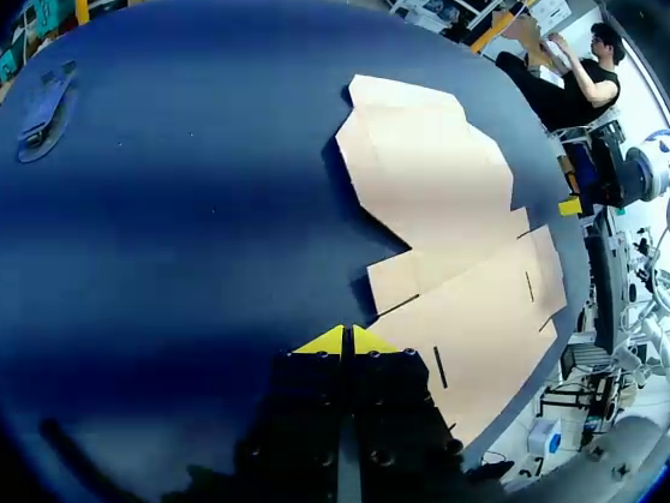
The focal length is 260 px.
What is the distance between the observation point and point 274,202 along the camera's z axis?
165mm

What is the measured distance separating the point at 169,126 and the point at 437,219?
239 millimetres

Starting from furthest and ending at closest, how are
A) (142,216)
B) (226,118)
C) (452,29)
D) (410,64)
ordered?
(452,29) > (410,64) > (226,118) > (142,216)

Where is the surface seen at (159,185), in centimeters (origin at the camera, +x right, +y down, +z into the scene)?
(-11.9, -4.2, 13.7)

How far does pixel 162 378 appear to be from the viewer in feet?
0.38

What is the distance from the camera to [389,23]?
0.29m

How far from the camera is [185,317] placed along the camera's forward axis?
13.1 centimetres

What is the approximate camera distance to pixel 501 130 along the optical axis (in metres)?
0.33

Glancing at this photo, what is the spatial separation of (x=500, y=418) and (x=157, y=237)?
0.38 metres

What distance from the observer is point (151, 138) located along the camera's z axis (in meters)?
0.14

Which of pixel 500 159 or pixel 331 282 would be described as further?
pixel 500 159

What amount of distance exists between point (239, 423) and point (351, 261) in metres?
0.14

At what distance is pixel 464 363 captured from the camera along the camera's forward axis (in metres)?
0.20

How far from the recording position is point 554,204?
0.36 meters

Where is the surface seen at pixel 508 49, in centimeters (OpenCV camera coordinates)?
(266.9, -311.0, 226.9)

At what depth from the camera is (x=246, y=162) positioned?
0.535 ft

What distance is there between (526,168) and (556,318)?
26.8 cm

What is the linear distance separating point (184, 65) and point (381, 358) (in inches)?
10.59

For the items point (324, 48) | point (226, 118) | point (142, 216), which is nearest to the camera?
point (142, 216)

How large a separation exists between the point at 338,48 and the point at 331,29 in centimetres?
4.9

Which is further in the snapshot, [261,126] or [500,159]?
[500,159]

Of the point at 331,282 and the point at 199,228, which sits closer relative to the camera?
the point at 199,228

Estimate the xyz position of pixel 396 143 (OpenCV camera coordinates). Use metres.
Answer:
(0.057, -0.100, 0.214)
